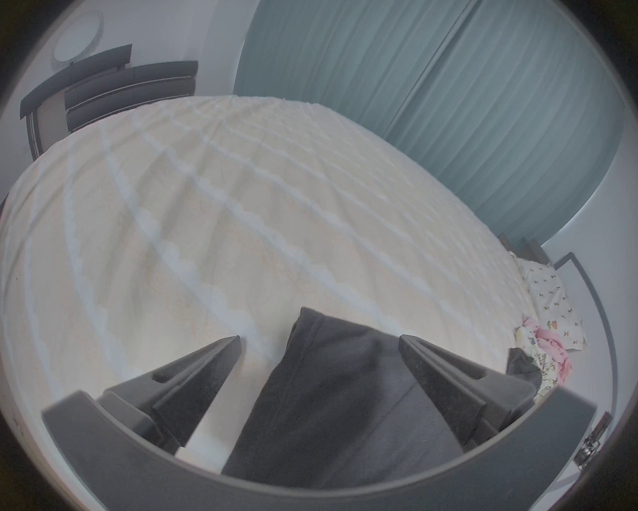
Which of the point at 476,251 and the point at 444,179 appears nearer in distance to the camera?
the point at 476,251

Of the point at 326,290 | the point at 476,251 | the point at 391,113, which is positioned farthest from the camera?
the point at 391,113

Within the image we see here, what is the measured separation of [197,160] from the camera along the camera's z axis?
0.182m

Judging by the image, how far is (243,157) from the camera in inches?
8.71

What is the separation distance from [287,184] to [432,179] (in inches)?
34.18

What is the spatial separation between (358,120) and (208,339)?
150.8 cm

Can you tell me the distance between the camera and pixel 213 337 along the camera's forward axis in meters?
0.095

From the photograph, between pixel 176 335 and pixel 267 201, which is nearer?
pixel 176 335

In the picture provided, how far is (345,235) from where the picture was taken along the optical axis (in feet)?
0.657

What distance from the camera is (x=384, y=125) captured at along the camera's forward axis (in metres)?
1.017

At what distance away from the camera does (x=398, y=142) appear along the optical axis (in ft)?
3.487

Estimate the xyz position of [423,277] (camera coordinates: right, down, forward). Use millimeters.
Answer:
(145, 31, 214)

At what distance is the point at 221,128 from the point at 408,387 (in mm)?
461

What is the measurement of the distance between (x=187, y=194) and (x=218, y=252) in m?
0.084

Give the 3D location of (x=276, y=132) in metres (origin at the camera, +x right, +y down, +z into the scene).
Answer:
(-0.091, -0.271, 0.326)

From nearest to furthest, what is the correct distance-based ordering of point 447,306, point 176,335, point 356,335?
point 176,335 → point 356,335 → point 447,306

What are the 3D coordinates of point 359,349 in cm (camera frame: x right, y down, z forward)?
(3.0, 6.8, 11.3)

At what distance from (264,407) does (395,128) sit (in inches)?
58.88

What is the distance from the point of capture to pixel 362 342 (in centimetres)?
11.6

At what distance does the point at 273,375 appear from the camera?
93 millimetres

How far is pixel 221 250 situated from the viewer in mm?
131

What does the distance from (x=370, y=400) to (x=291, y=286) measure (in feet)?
0.342

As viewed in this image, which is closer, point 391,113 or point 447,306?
point 447,306
